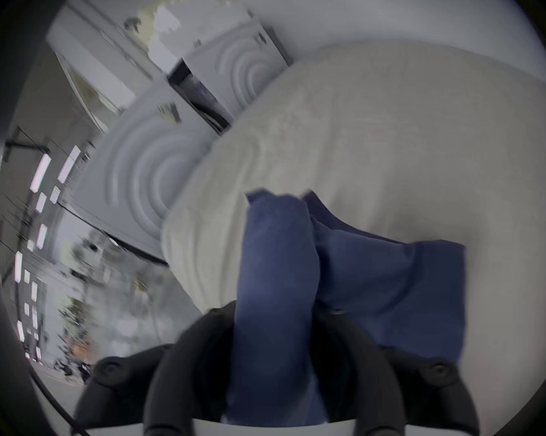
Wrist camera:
Query: Work out how far the spot at pixel 285,105 is from the spot at pixel 180,75.
[1] 90.2 centimeters
[2] 29.3 centimeters
[3] 158.3 centimeters
[4] 51.4 centimeters
Result: [4]
Query: From where this photo was taken, how far away is the spot at pixel 332,193?
[1] 11.8 centimeters
[2] 24.5 centimeters
Result: [2]
Query: What's the distance to the spot at pixel 285,105 from the camera position?
[1] 45.0 centimeters
[2] 17.0 centimeters
[3] 27.6 centimeters
[4] 73.3 centimeters
Result: [1]
Query: Camera-to-spot at pixel 236,115 range?
[1] 147.0 centimeters
[2] 71.7 centimeters
[3] 102.7 centimeters
[4] 50.1 centimeters
Result: [2]
Query: Measure how far the spot at pixel 332,193 and the spot at pixel 195,166 are from each other.
[1] 8.0 centimeters
[2] 30.0 centimeters
[3] 57.9 centimeters
[4] 15.5 centimeters
Result: [3]
Query: is the spot at pixel 195,166 closer than 30 centimeters to the camera
[1] Yes
[2] No
Result: [2]
Query: Find the distance between the spot at pixel 242,102 and the camera.
[1] 38.2 centimeters
[2] 135.1 centimeters
[3] 20.4 centimeters
[4] 71.9 centimeters
Result: [4]
